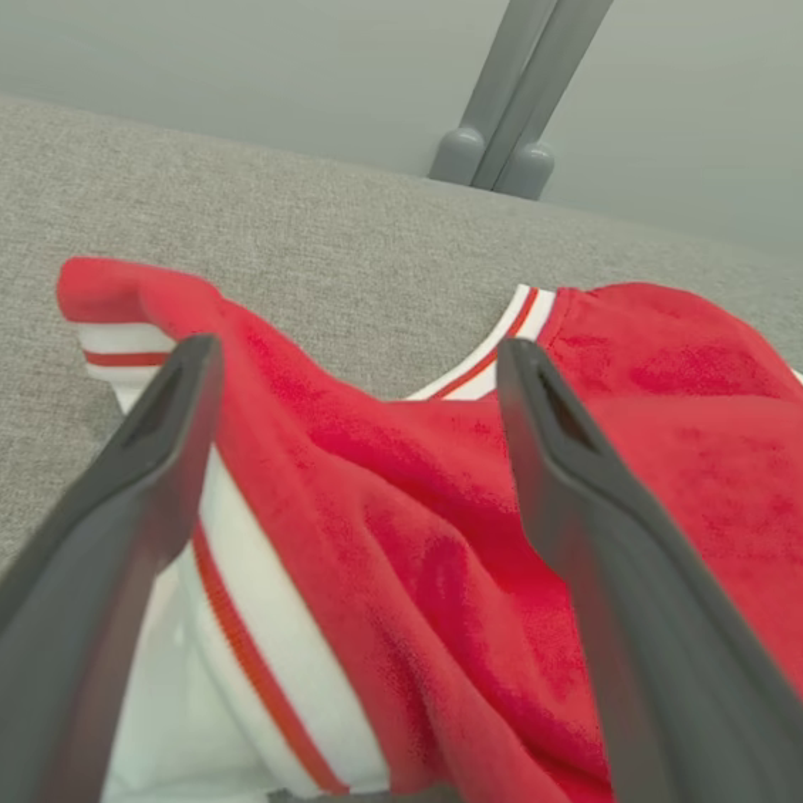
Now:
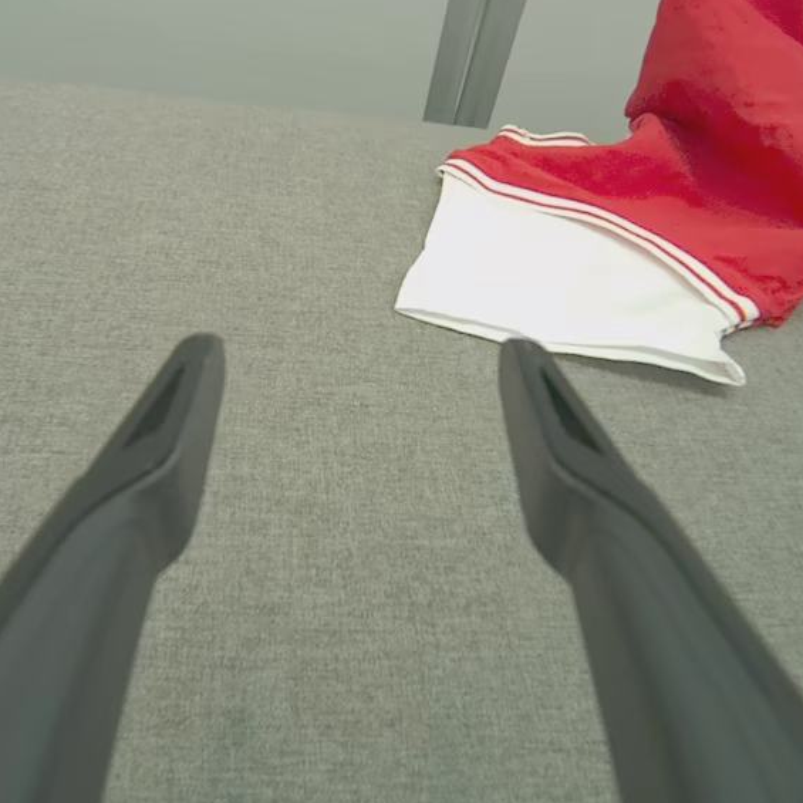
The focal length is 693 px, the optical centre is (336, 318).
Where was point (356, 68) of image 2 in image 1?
[389, 52]
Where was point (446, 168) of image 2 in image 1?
hidden
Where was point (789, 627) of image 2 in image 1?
out of view
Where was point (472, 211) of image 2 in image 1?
hidden
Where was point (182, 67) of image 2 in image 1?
[167, 24]
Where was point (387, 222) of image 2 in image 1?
hidden
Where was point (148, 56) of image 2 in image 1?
[123, 4]
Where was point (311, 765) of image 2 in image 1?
out of view
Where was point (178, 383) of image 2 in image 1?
on the gripper
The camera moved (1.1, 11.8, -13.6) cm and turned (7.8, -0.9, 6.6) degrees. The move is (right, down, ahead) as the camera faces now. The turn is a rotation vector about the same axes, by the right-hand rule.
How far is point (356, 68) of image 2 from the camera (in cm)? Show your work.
Match in image 1: (389, 52)
Lens distortion: small
Corrected for the turn = (389, 52) rotated by (-7.8, 0.9, -6.6) degrees = (373, 150)
Disparity in y = 150 - 68 = 82 px
Pixels from centre = 150 - 318 = -168 px
Depth = (focal length * move down - pixels from centre * move ahead) / disparity = (693 * 11.8 - (-168) * (-13.6)) / 82 = (8177.4 - 2284.8) / 82 = 5892.6 / 82 = 71.9 cm
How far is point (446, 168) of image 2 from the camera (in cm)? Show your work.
Match in image 1: hidden, so can't triangulate
Depth by eye: about 36.0 cm
